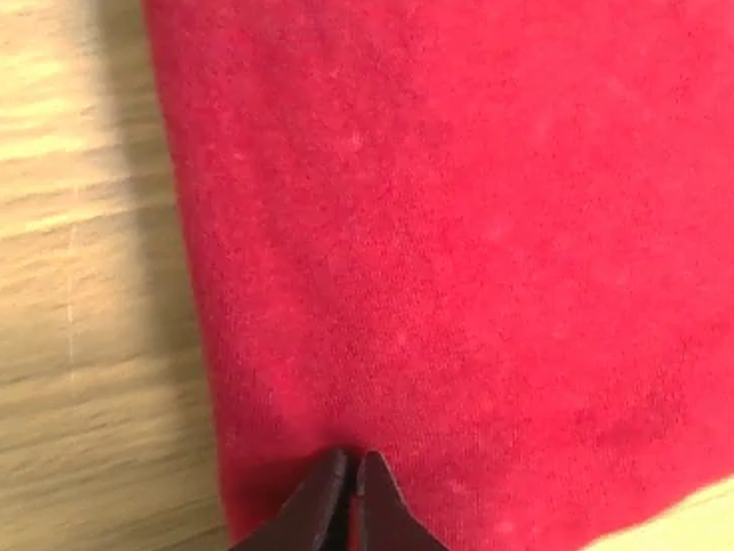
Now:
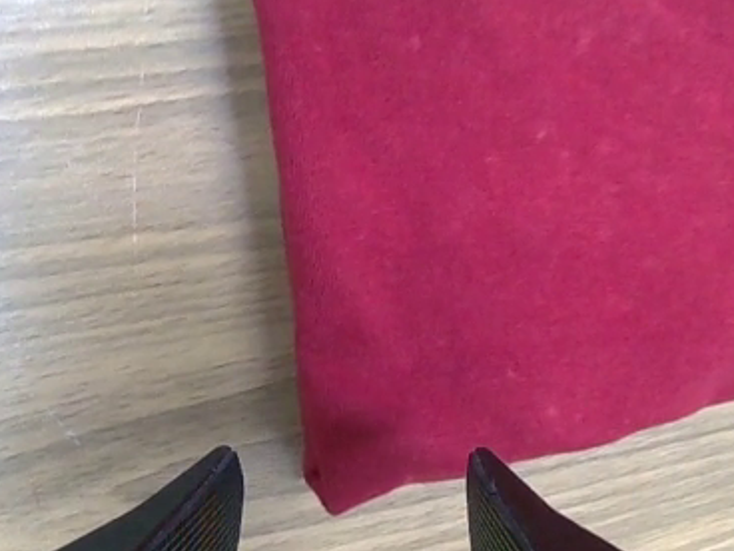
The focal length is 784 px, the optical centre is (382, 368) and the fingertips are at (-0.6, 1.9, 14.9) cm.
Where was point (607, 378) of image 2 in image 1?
[565, 485]
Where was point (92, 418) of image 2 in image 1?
out of view
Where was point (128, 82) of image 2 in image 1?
[60, 197]
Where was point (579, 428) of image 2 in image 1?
[538, 541]
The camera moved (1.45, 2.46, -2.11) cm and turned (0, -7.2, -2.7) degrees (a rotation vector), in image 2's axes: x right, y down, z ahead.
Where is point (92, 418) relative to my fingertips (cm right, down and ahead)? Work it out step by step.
In image 1: out of view, so can't triangulate
Estimated depth: about 16.3 cm
Right of the camera = (x - centre x) * depth / focal length = (92 - 382) * 16.3 / 784 = -6.0 cm
Down from the camera = (y - centre y) * depth / focal length = (418 - 368) * 16.3 / 784 = 1.0 cm
From the fingertips = (right, down, depth) - fingertips = (-6.0, 1.0, 16.3) - (-0.6, 1.9, 14.9) = (-5.4, -0.9, 1.4) cm
Would the fingertips close on that exact spot? no
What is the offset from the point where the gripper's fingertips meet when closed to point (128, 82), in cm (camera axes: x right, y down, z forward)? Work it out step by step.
In image 1: (60, 197)
Lens distortion: small
With the camera's turn undone = (60, 197) rotated by (0, 7.2, 2.7) degrees = (178, 192)
Shift in y = 192 - 82 = 110 px
Pixels from centre = 192 - 368 = -176 px
Depth = (focal length * move down - pixels from centre * move ahead) / shift = (784 * 2.46 - (-176) * (-2.11)) / 110 = (1928.64 - 371.36) / 110 = 1557.28 / 110 = 14.2 cm
Right of the camera = (x - centre x) * depth / focal length = (128 - 382) * 14.2 / 784 = -4.6 cm
Down from the camera = (y - centre y) * depth / focal length = (82 - 368) * 14.2 / 784 = -5.2 cm
From the fingertips = (right, down, depth) - fingertips = (-4.6, -5.2, 14.2) - (-0.6, 1.9, 14.9) = (-4.0, -7.1, -0.7) cm
Would the fingertips close on that exact spot? no
